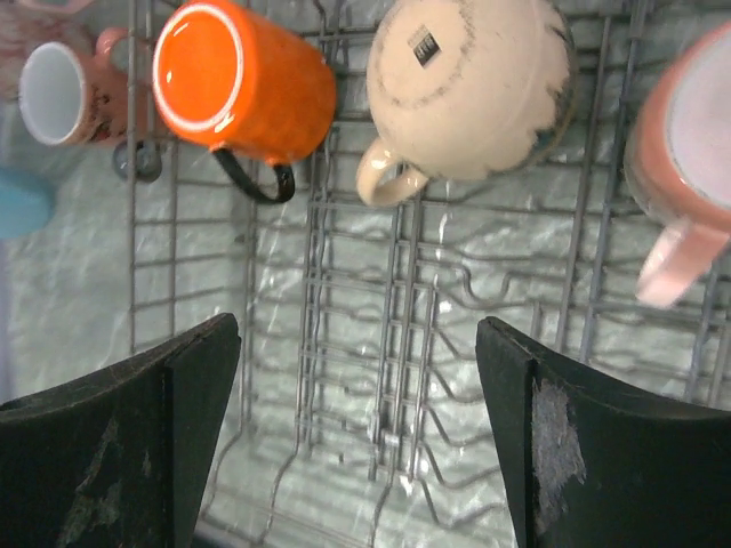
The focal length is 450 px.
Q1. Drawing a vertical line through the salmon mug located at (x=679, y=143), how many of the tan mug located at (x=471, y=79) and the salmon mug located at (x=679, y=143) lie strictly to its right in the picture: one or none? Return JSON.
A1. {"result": "none"}

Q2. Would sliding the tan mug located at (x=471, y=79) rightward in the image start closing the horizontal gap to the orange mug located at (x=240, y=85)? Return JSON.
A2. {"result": "no"}

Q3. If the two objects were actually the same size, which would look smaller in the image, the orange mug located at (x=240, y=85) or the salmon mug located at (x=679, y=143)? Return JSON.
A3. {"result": "the orange mug"}

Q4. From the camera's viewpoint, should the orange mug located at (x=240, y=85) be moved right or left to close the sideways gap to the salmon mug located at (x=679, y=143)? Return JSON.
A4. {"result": "right"}

